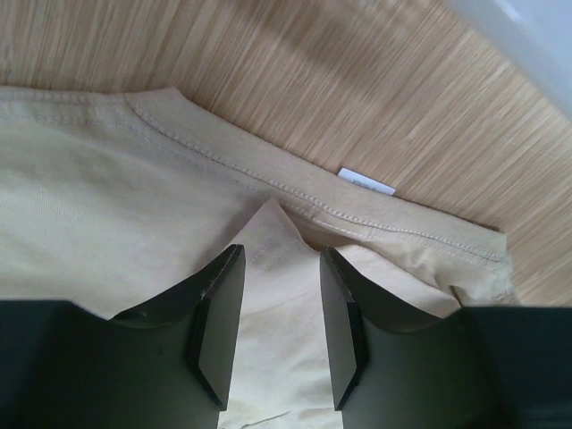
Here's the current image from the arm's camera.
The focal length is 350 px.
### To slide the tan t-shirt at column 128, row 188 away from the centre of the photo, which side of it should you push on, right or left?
right

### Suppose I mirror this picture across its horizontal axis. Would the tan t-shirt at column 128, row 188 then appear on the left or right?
left

